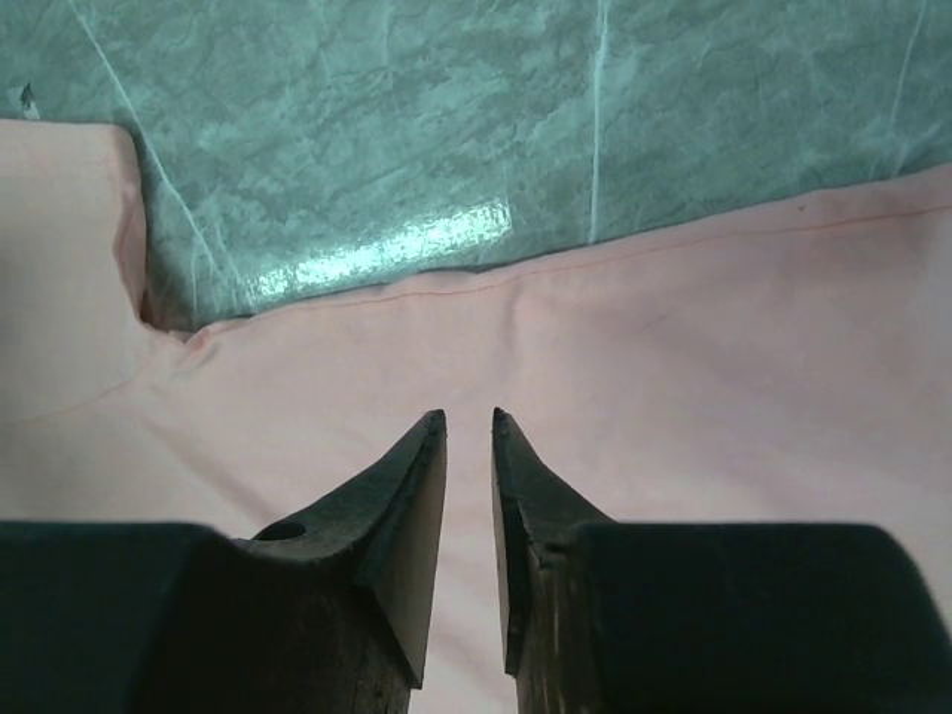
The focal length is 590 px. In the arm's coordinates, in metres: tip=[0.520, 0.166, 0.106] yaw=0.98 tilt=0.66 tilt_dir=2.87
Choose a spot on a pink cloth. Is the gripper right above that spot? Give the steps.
Pink cloth: pixel (745, 365)
Spot straight below the gripper: (528, 346)
Error right in the picture ≈ 0.082 m
Error up in the picture ≈ -0.003 m
Picture right, in the arm's axes = (cos(yaw), sin(yaw)) = (cos(0.98), sin(0.98)) = (0.557, 0.830)
Picture up, in the arm's axes = (-sin(yaw), cos(yaw)) = (-0.830, 0.557)
Move = error right × picture right + error up × picture up = 0.082 × (0.557, 0.830) + (-0.003) × (-0.830, 0.557) = (0.048, 0.066) m
Goal = tip + move = (0.520, 0.166) + (0.048, 0.066) = (0.568, 0.232) m
Length of the move = √(0.048² + 0.066²) = 0.082 m
Lined up (within 0.02 m)? 0.082 ≥ 0.02, so no
